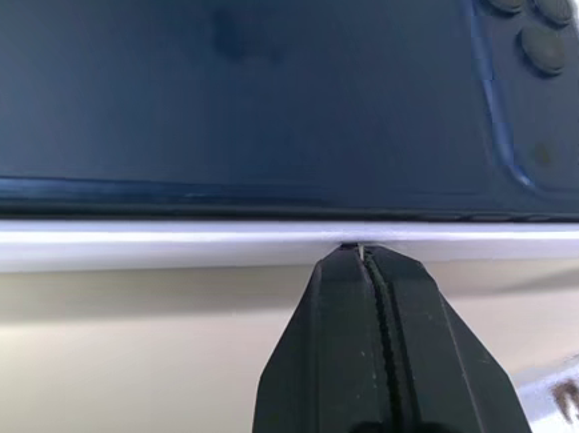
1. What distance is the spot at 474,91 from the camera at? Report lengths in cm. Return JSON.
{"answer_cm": 12.3}
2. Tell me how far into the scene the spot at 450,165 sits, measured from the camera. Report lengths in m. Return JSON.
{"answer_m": 0.112}
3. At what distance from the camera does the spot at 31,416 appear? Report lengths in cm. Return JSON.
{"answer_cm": 9.7}
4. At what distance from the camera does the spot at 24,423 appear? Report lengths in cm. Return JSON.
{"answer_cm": 9.6}
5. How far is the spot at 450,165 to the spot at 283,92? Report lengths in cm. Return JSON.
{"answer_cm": 3.9}
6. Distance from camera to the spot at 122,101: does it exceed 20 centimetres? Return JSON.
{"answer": false}
